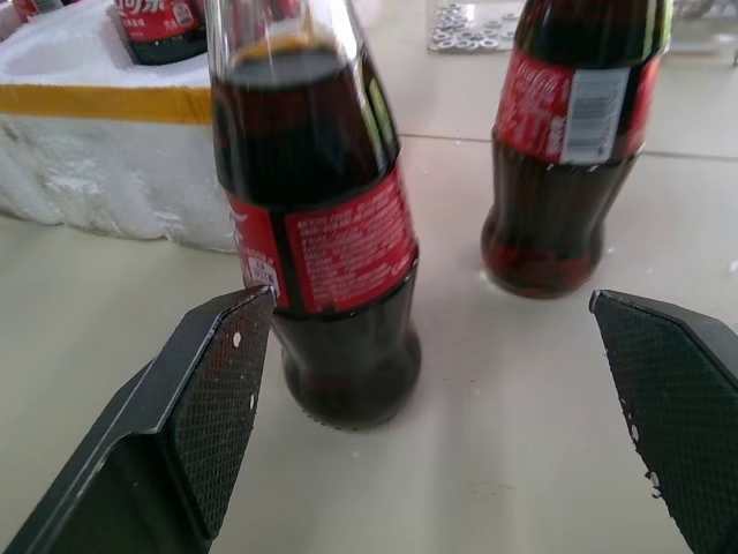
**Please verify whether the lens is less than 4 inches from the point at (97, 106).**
Nope

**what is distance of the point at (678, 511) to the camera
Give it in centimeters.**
Roughly 7 centimeters

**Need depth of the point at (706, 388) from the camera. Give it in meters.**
Roughly 0.07 meters

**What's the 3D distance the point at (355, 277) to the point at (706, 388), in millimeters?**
Roughly 85 millimeters

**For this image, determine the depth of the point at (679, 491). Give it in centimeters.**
Roughly 7 centimeters

